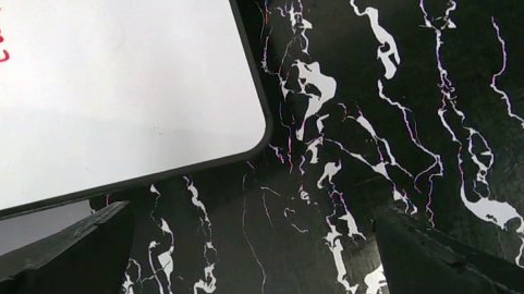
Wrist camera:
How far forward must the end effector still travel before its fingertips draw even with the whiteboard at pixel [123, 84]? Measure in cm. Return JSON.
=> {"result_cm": 13.3}
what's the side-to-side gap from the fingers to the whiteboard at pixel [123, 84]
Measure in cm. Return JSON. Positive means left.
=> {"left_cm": 8.7}
